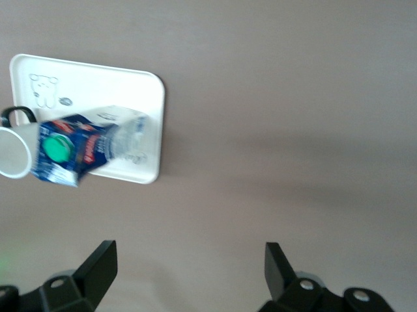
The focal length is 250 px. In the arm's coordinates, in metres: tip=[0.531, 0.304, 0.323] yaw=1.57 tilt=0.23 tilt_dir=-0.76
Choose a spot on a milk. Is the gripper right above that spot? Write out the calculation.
Milk: pixel (78, 148)
Spot straight below the gripper: (229, 141)
Offset right in the image ≈ -0.176 m
Offset up in the image ≈ 0.027 m, ignoring height (the point only appears below the landing spot because of the viewpoint)
Image right, in the arm's axes = (cos(yaw), sin(yaw)) = (cos(1.57), sin(1.57)) = (0.001, 1.000)
Image up, in the arm's axes = (-sin(yaw), cos(yaw)) = (-1.000, 0.001)
Move = offset right × image right + offset up × image up = -0.176 × (0.001, 1.000) + 0.027 × (-1.000, 0.001) = (-0.027, -0.176) m
Goal = tip + move = (0.531, 0.304) + (-0.027, -0.176) = (0.504, 0.128) m
Distance to move = √((-0.027)² + (-0.176)²) = 0.178 m
Lined up (within 0.02 m)? 0.178 ≥ 0.02, so no
